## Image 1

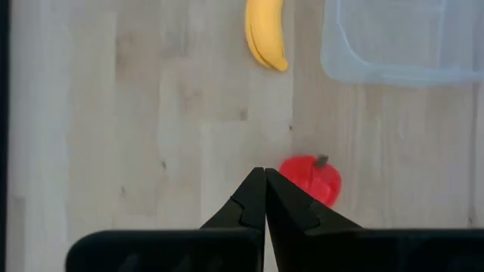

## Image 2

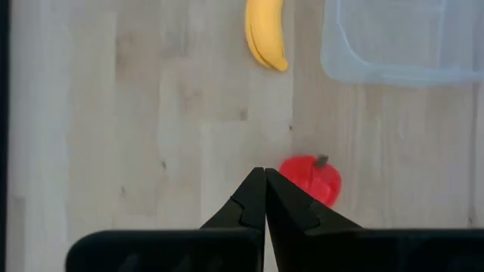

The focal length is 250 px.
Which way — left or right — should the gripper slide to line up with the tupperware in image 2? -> right
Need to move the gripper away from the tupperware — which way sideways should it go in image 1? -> left
